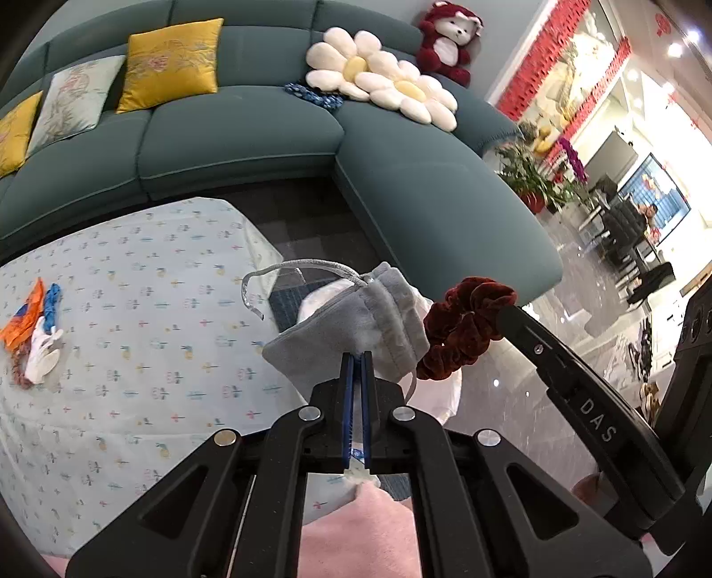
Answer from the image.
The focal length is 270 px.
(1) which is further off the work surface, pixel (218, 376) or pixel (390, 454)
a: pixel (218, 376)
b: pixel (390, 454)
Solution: b: pixel (390, 454)
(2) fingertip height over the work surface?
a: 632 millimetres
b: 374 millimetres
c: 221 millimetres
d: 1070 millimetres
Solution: c: 221 millimetres
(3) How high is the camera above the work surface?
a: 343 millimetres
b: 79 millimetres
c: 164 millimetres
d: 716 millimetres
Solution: a: 343 millimetres
